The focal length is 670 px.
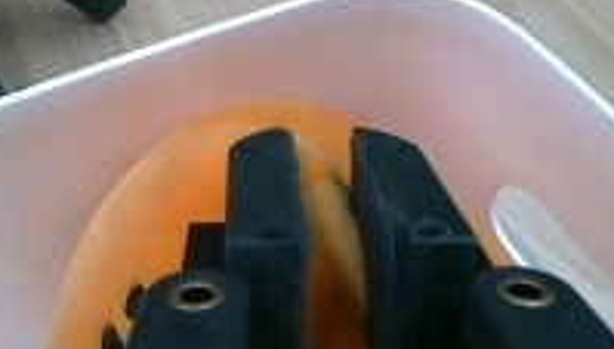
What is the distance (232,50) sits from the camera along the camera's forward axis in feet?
0.507

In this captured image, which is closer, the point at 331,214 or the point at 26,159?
the point at 331,214

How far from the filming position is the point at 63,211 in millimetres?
165

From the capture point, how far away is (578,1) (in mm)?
384

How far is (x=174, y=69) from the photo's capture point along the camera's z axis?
0.492ft

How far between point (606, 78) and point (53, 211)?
0.962 feet

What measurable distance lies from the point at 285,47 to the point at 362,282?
85 millimetres

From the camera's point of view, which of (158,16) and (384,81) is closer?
(384,81)

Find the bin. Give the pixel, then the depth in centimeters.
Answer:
(69, 81), 13.9 centimeters

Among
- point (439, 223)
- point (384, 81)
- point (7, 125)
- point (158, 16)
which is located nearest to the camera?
point (439, 223)

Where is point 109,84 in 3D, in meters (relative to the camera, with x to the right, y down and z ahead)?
(-0.044, -0.020, 0.144)

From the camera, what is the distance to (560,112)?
0.506 feet

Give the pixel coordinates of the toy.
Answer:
(128, 220)

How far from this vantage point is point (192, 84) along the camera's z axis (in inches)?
6.13

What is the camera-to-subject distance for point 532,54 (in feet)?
0.504

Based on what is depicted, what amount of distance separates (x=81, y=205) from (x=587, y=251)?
0.404 feet

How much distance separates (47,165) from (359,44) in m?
0.082

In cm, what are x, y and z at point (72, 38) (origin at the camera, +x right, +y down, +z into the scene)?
(-12.7, -7.3, 35.0)

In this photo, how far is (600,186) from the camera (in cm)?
15.4
